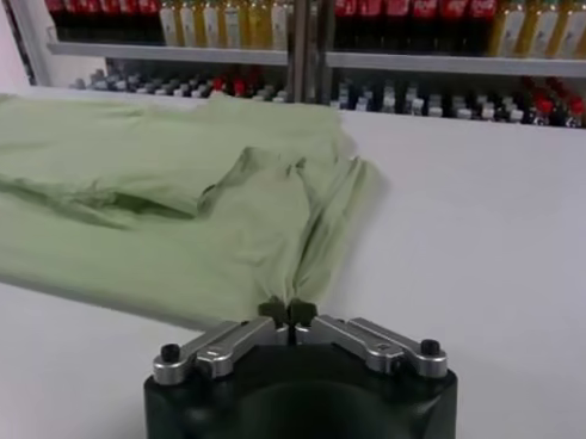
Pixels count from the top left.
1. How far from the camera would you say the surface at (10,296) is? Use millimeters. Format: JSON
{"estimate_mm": 258}
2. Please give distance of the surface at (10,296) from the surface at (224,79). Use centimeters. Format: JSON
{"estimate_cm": 122.3}
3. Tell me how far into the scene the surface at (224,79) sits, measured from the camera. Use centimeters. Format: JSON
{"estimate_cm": 135.8}
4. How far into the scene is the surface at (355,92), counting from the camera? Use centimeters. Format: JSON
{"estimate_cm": 136.4}
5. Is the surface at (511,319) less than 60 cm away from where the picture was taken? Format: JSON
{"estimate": true}
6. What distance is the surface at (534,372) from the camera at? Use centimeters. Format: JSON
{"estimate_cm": 21.9}
